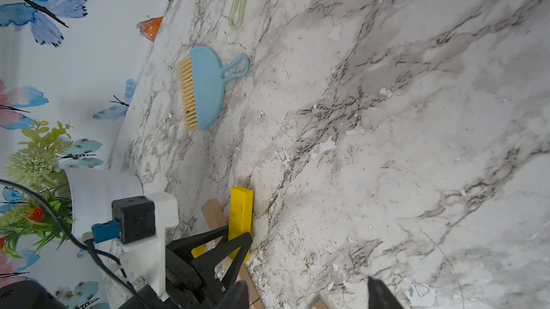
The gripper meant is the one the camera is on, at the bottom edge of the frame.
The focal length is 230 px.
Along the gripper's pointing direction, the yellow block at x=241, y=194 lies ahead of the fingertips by eighteen centimetres.
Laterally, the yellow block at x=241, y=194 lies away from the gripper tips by eight centimetres to the left.
